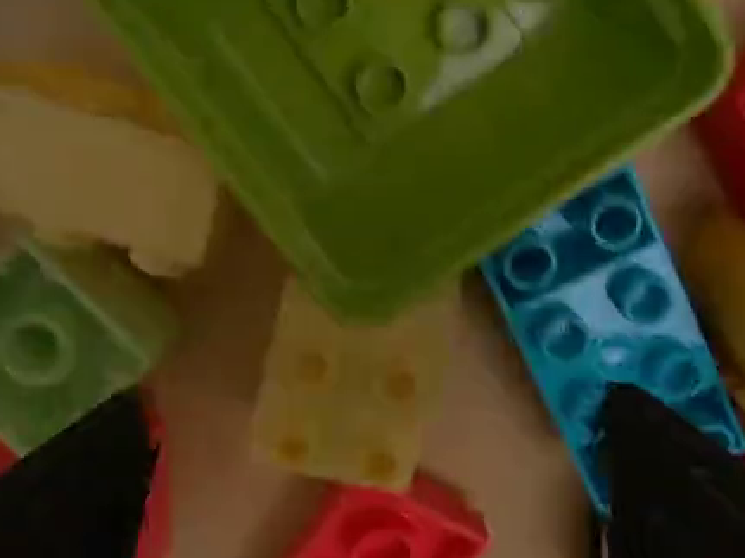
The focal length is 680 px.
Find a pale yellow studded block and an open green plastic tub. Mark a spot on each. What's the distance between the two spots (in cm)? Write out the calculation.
Pale yellow studded block: pixel (358, 387), depth: about 12.8 cm
Open green plastic tub: pixel (403, 35), depth: about 10.9 cm
Difference across the image: about 6.3 cm
Depth difference = 12.8 - 10.9 = 1.9 cm
Total distance = sqrt(difference across the image^2 + depth difference^2) = sqrt(6.3^2 + 1.9^2) = 6.6 cm
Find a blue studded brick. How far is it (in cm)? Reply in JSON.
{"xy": [611, 311], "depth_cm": 12.5}
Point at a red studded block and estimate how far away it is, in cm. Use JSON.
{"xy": [388, 536], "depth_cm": 14.2}
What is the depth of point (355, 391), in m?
0.128
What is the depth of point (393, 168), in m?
0.110
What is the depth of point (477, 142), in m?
0.105
